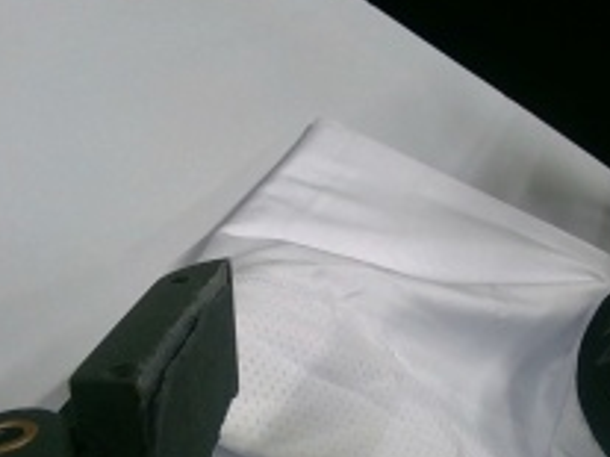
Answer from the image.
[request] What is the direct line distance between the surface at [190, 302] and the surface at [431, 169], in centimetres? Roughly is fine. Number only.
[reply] 26
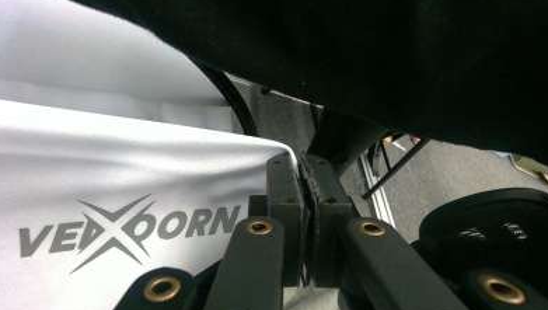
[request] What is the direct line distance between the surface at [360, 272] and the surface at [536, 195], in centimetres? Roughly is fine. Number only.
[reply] 46
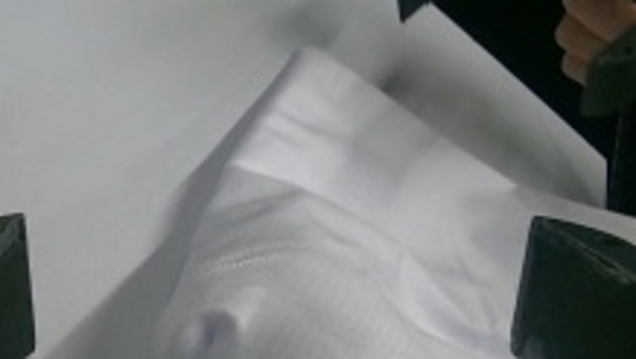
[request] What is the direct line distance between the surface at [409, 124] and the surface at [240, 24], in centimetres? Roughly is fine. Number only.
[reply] 9
